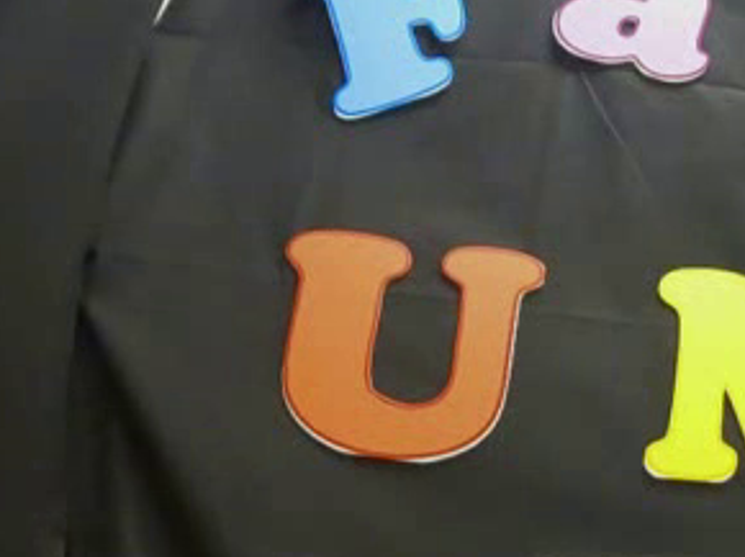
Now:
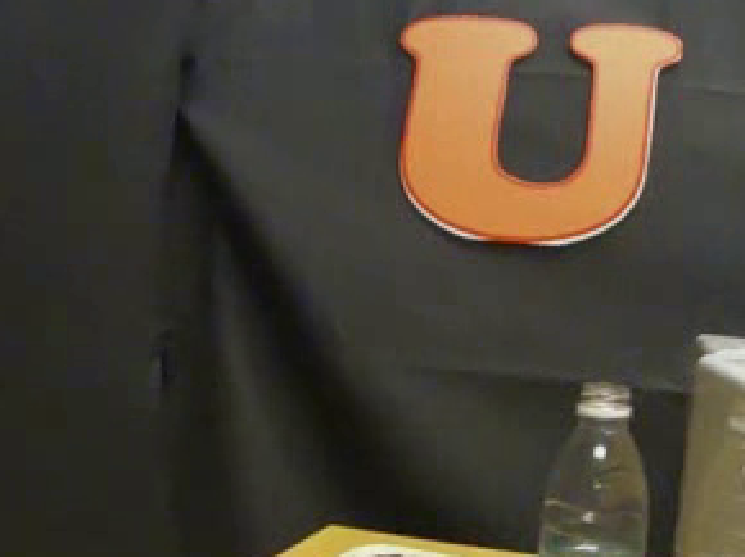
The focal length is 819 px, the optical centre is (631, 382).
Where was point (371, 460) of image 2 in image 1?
out of view
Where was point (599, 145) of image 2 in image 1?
[464, 368]
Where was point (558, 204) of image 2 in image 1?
[425, 423]
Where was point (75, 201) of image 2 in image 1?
out of view
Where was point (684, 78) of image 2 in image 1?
[546, 303]
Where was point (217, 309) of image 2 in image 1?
[115, 496]
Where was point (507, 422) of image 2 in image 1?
out of view
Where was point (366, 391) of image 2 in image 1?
out of view
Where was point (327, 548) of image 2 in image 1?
out of view
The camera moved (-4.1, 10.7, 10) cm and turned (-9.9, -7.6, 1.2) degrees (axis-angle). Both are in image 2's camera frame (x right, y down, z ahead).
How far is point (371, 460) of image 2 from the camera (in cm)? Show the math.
Same point in image 1: out of view, so can't triangulate
Estimated depth ≈ 87.1 cm
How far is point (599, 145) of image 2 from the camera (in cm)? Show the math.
Same point in image 1: (464, 368)
Lens distortion: too large to triangulate
Estimated depth ≈ 87.4 cm
